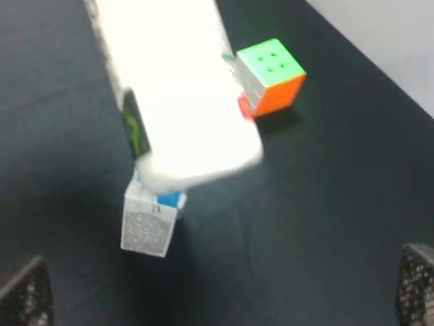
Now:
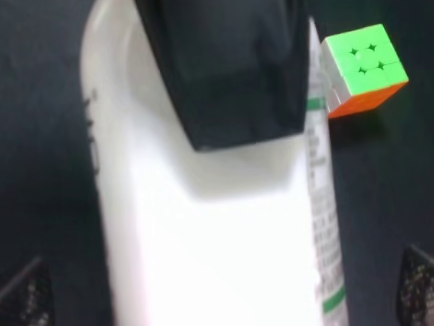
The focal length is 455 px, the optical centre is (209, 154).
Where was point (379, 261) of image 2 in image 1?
[317, 214]
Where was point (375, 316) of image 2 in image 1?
[323, 255]
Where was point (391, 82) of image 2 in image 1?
[293, 75]
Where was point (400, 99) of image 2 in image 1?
[307, 96]
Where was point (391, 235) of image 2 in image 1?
[322, 193]
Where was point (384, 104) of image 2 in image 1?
[296, 101]
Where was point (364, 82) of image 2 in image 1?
[273, 77]
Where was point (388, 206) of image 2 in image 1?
[315, 172]
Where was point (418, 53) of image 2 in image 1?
[314, 63]
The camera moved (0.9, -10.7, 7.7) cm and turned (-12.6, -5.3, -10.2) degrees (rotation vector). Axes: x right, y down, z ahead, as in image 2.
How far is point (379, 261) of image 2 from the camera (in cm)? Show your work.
Same point in image 1: (317, 214)
Lens distortion: small
Corrected for the turn = (317, 214) rotated by (12.6, 5.3, 10.2) degrees = (358, 137)
Disparity in y = 137 - 261 = -124 px
Pixels from centre = 137 - 154 = -17 px
Depth = (focal length * move down - pixels from centre * move ahead) / disparity = (455 * (-10.7) - (-17) * 7.7) / (-124) = (-4868.5 - (-130.9)) / (-124) = -4737.6 / (-124) = 38.2 cm
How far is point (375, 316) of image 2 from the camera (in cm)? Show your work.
Same point in image 1: (323, 255)
Lens distortion: small
Corrected for the turn = (323, 255) rotated by (12.6, 5.3, 10.2) degrees = (354, 177)
Disparity in y = 177 - 316 = -139 px
Pixels from centre = 177 - 154 = 23 px
Depth = (focal length * move down - pixels from centre * move ahead) / disparity = (455 * (-10.7) - 23 * 7.7) / (-139) = (-4868.5 - 177.1) / (-139) = -5045.6 / (-139) = 36.3 cm
